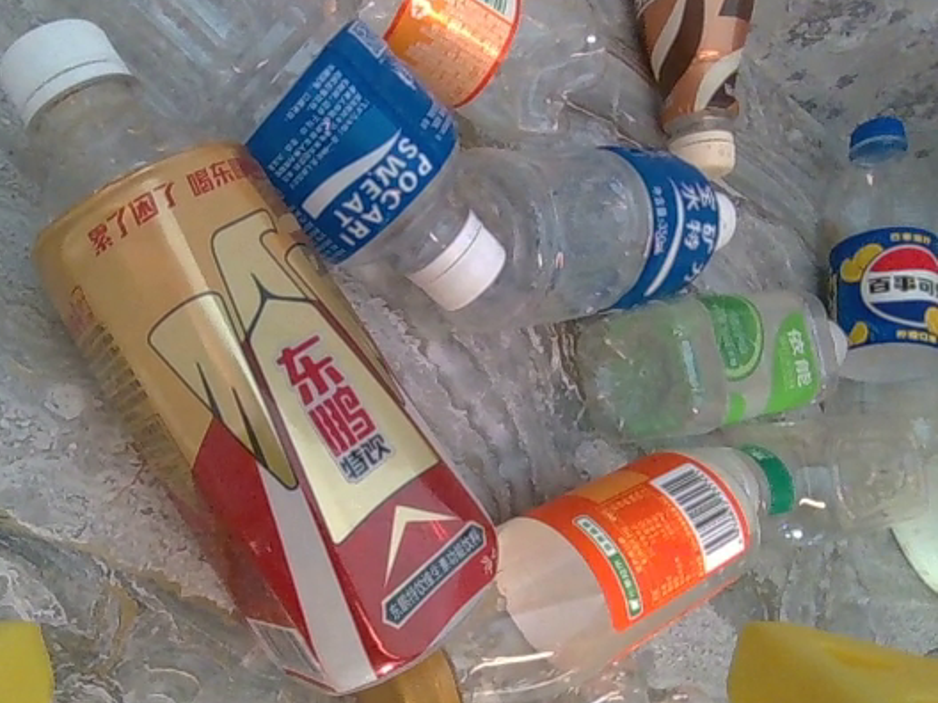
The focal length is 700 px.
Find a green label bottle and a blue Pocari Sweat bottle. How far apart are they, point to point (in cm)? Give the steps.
Green label bottle: at (707, 355), depth ≈ 27.6 cm
Blue Pocari Sweat bottle: at (350, 142), depth ≈ 19.6 cm
Offset across the image ≈ 14.9 cm
Depth offset = 27.6 - 19.6 = 8.0 cm
Straight-line distance = √(offset across the image² + depth offset²) = √(14.9² + 8.0²) = 16.9 cm
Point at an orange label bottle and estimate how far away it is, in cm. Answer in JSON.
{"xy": [627, 551], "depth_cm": 22.9}
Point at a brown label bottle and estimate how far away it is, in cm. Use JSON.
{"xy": [699, 47], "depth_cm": 35.3}
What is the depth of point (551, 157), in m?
0.247
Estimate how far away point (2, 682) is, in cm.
8.4
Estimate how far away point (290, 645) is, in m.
0.181
